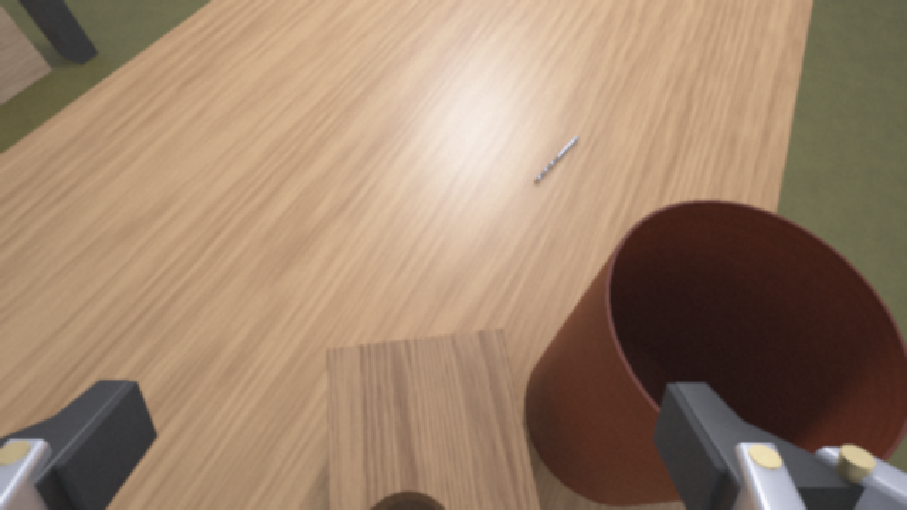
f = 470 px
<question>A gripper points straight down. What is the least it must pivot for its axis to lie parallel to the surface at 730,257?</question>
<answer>0 deg</answer>
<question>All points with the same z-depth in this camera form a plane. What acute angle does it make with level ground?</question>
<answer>30 deg</answer>
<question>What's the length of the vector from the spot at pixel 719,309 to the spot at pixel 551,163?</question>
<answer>17.8 cm</answer>
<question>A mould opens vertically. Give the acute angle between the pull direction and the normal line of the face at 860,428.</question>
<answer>90 deg</answer>
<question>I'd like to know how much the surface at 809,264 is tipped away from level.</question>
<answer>90 deg</answer>
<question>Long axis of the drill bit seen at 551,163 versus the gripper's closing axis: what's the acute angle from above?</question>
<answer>51 deg</answer>
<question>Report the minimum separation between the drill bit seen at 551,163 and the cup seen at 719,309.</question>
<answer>12.3 cm</answer>
